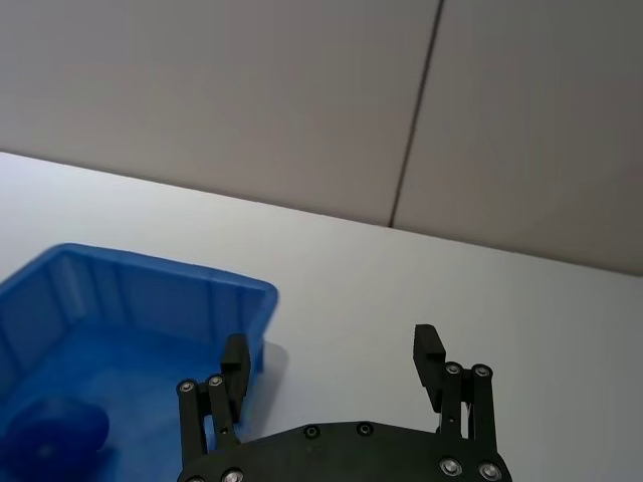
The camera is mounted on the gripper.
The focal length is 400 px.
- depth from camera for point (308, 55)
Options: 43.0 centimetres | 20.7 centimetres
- 43.0 centimetres
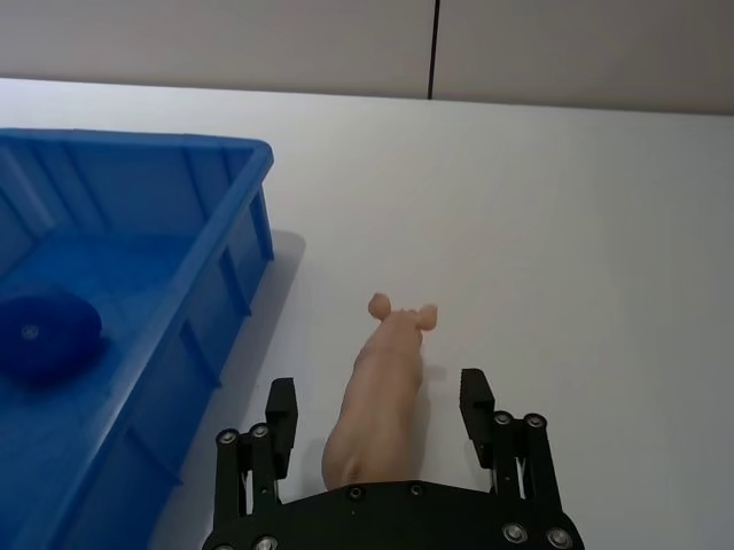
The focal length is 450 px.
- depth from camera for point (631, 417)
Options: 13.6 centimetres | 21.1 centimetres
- 21.1 centimetres
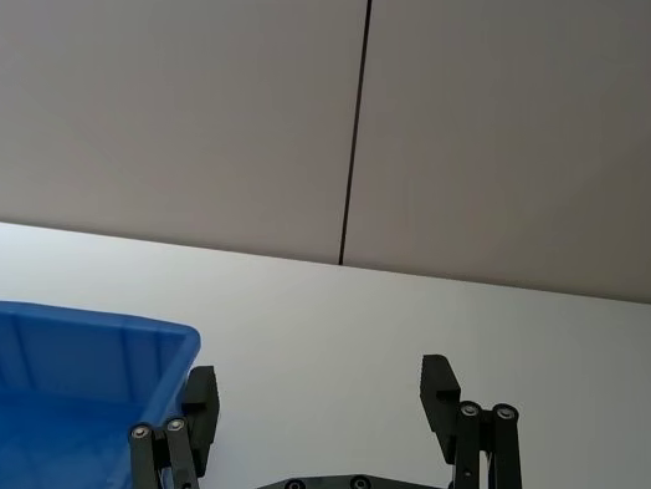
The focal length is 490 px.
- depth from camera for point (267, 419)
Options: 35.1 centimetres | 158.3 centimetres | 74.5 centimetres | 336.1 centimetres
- 35.1 centimetres
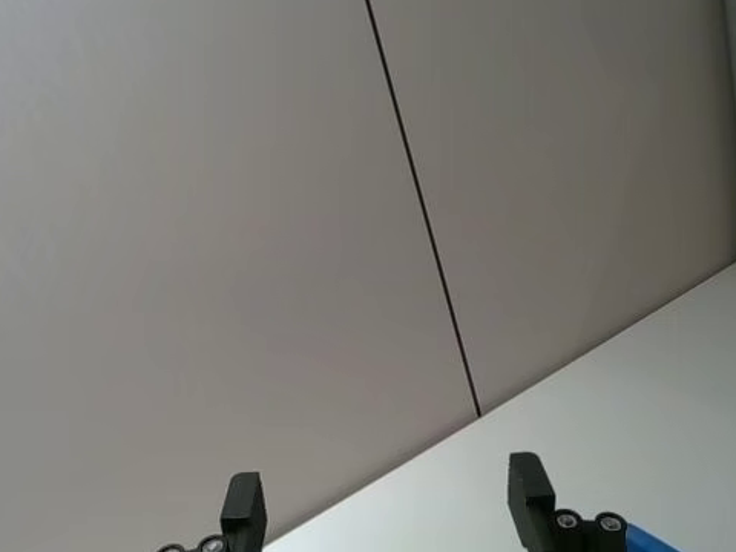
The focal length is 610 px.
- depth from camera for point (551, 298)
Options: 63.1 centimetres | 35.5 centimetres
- 63.1 centimetres
